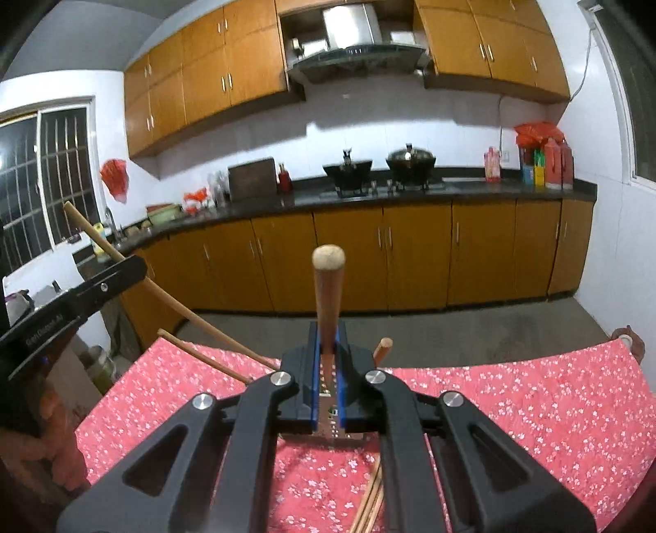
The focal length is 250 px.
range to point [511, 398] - 29.0 cm
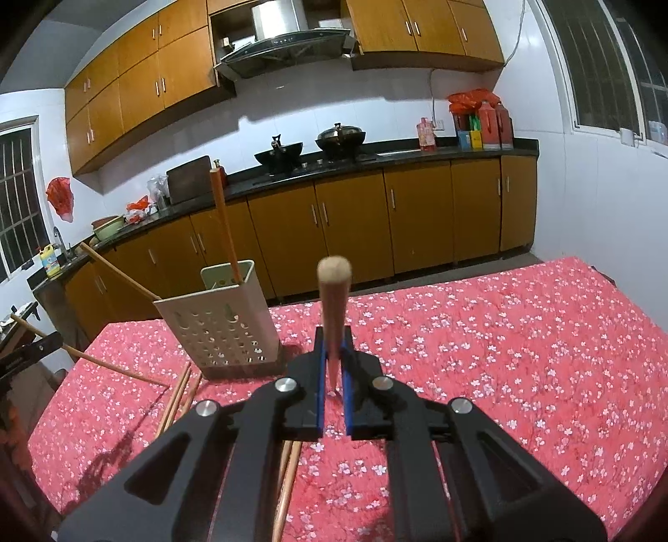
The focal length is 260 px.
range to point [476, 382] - 24.1 cm
